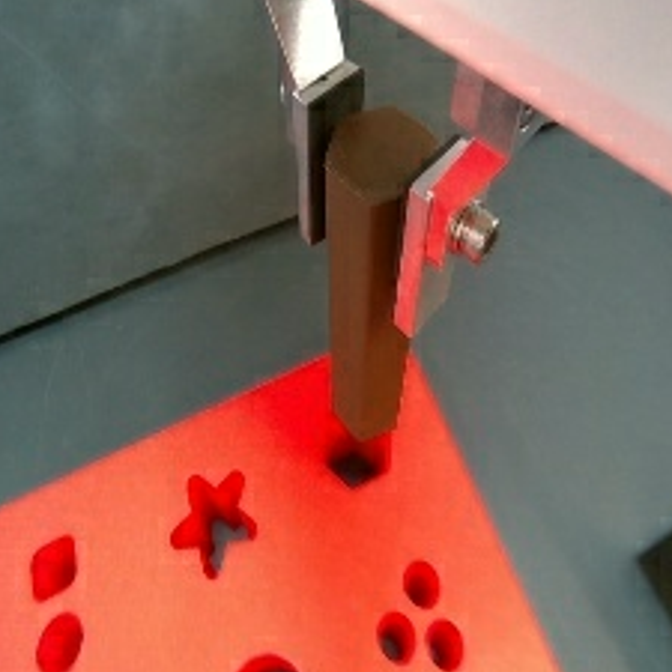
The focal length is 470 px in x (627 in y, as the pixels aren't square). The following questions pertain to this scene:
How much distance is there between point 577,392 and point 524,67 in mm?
267

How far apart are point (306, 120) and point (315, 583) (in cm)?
14.2

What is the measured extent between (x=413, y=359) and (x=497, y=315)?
0.345 feet

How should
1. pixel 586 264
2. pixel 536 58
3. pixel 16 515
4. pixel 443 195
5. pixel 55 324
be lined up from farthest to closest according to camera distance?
pixel 586 264 > pixel 55 324 > pixel 16 515 > pixel 443 195 > pixel 536 58

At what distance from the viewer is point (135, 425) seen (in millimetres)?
283

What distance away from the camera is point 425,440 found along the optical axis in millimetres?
227

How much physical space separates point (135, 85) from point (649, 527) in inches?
14.59

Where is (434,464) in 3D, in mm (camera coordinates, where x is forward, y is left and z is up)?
(221, -47, -46)

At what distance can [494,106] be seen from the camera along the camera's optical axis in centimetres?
10.0

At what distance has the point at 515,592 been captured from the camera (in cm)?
19.6

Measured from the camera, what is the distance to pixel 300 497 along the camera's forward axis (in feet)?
0.70

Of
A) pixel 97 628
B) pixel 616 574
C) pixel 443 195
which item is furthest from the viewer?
pixel 616 574

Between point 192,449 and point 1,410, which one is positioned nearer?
point 192,449

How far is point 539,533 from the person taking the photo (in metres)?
0.26

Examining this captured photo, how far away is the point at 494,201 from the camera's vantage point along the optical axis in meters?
0.37

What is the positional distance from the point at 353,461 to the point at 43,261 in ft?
0.73

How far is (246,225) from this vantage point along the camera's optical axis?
340 mm

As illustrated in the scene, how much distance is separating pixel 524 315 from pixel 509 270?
1.21 inches

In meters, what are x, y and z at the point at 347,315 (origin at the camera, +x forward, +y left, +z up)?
(0.154, -0.004, 0.005)

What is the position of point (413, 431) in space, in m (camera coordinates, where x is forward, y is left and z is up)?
(0.229, -0.038, -0.035)

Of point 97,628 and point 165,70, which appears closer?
point 97,628

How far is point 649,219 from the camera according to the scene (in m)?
0.36

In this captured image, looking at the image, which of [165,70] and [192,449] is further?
[165,70]
